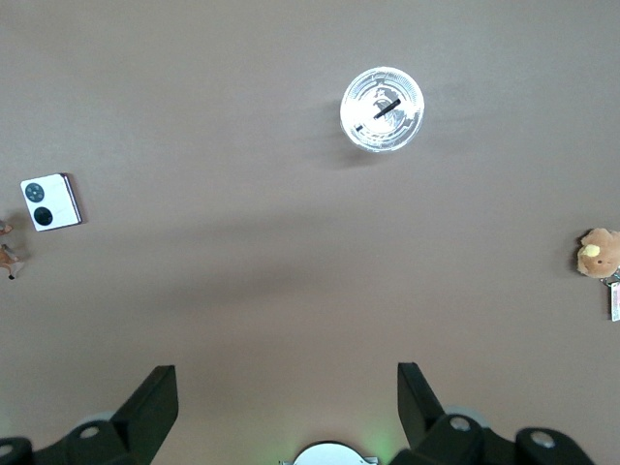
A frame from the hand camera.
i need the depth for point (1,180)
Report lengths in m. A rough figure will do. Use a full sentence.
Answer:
Point (1,180) appears at a camera distance of 0.63m.
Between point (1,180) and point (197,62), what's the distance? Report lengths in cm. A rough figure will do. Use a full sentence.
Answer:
Point (197,62) lies at a distance from point (1,180) of about 39cm.
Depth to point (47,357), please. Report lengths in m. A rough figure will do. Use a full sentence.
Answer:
The distance from the camera to point (47,357) is 0.70m.
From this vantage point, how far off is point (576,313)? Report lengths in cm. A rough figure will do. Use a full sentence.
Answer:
From the lens, point (576,313) is about 62cm away.
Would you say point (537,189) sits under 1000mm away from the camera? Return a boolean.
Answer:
True
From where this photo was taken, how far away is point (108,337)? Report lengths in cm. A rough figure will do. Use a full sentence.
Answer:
The camera sees point (108,337) at a depth of 68cm.
